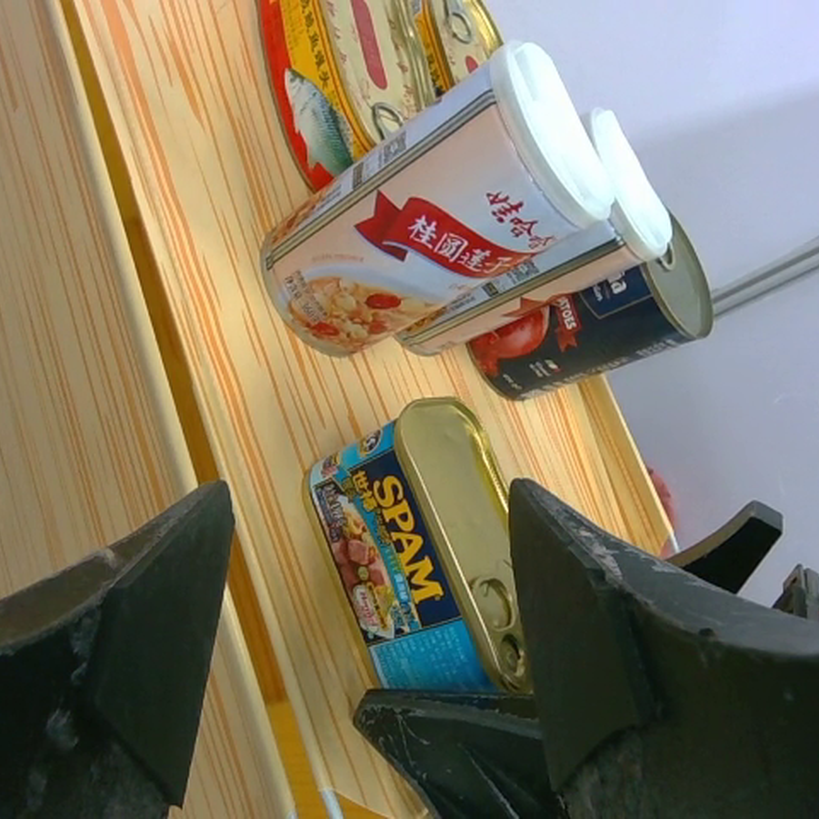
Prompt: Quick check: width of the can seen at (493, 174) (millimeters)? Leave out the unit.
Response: 59

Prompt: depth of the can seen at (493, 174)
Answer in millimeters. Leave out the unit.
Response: 205

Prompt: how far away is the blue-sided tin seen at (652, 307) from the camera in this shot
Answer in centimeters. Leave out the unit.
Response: 30.3

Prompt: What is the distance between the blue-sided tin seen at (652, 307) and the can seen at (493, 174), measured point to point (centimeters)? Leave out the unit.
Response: 13.5

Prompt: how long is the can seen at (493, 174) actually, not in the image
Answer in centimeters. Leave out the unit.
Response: 12.7

